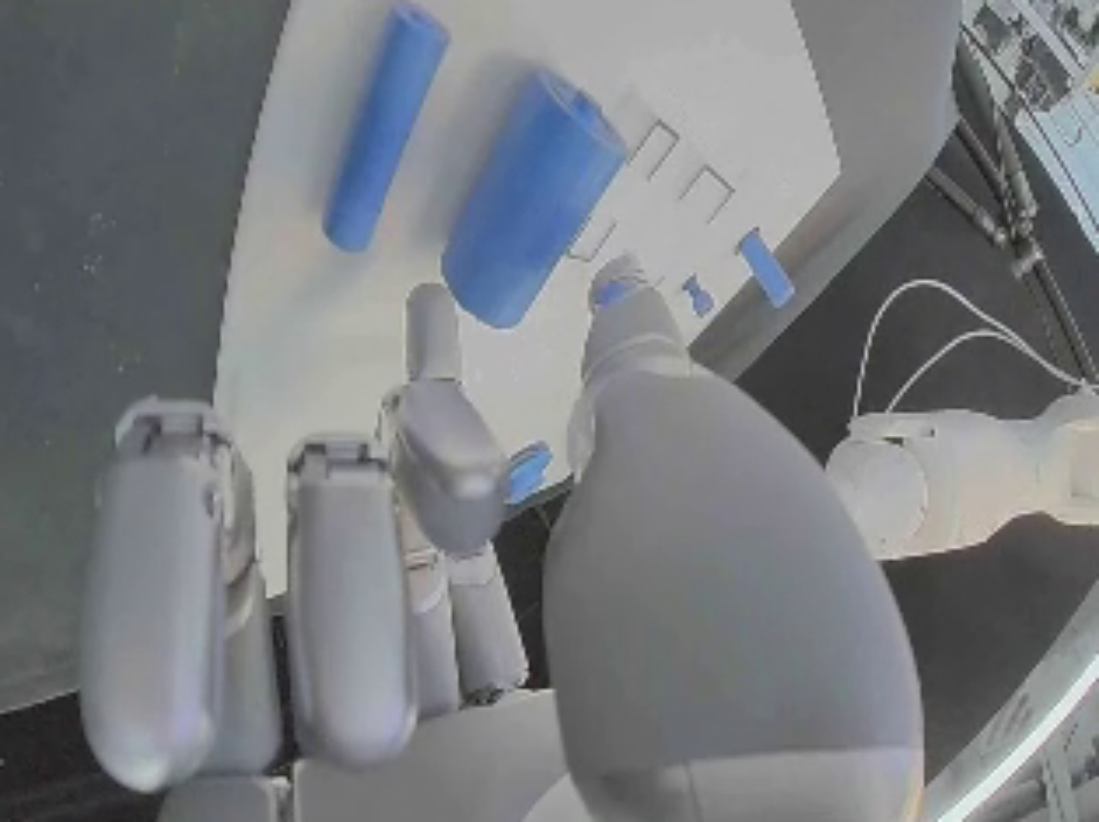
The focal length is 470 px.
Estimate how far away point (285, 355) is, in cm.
14.6
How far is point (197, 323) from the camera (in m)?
0.120
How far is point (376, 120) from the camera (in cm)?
9.2
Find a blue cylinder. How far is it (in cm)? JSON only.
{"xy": [554, 159], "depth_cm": 11.3}
